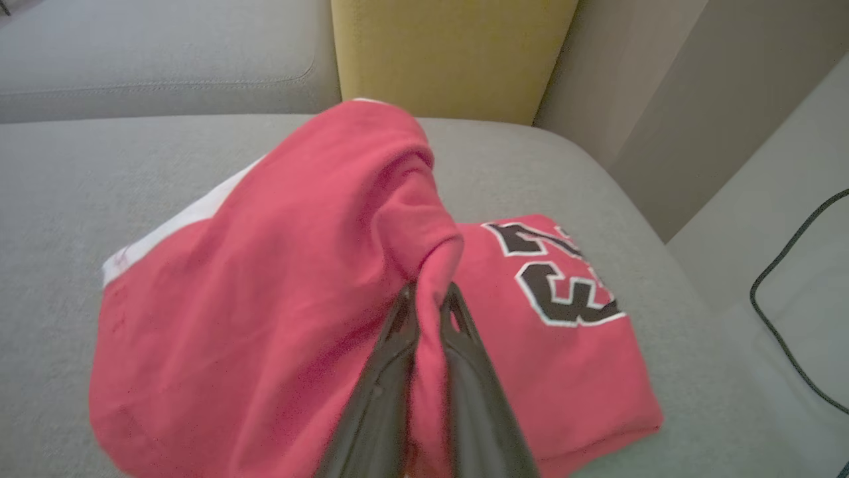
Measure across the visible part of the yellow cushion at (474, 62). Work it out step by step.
Actual size ≈ 30.0 cm
Opposite edges: (337, 62), (554, 62)
Apparent size = 554 - 337 = 217 px
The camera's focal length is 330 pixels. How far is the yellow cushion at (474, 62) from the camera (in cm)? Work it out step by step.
Distance = focal length × actual size / apparent size = 330 × 30.0 / 217 = 45.6 cm
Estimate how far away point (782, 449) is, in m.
0.192
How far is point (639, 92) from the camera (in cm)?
36.1
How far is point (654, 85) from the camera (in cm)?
34.4
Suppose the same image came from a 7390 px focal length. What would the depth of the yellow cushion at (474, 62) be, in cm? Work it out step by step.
Distance = focal length × actual size / apparent size = 7390 × 30.0 / 217 = 1021.7 cm
